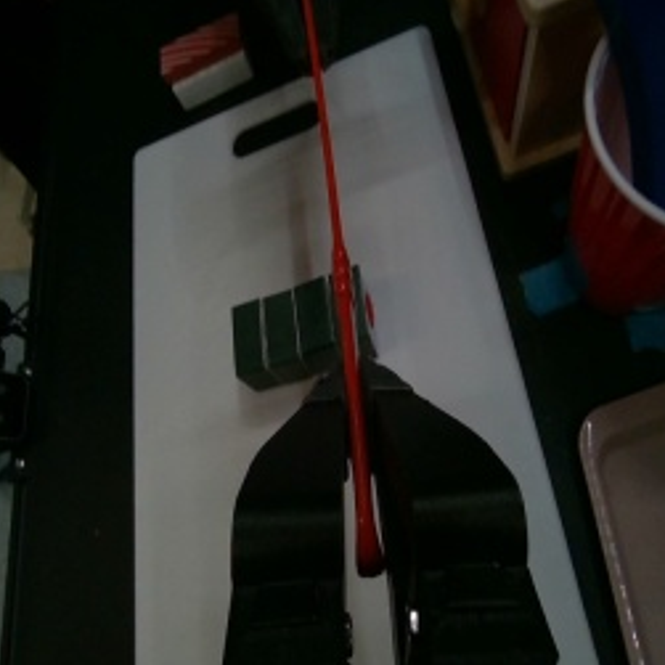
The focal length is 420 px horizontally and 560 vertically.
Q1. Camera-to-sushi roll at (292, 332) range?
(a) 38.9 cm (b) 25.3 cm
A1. b

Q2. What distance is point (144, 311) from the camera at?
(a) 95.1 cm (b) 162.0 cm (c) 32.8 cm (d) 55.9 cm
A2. c

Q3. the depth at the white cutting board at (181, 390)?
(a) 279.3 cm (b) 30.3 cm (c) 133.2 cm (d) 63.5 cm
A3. b

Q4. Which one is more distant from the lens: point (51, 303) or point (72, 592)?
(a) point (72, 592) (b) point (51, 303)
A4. b

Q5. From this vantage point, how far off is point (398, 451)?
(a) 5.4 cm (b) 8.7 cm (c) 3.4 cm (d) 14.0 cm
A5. b

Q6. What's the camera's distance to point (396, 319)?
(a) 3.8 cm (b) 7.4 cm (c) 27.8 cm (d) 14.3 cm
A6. c

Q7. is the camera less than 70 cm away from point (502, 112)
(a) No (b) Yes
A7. b

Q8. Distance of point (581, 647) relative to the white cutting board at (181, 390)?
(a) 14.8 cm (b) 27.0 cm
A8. b

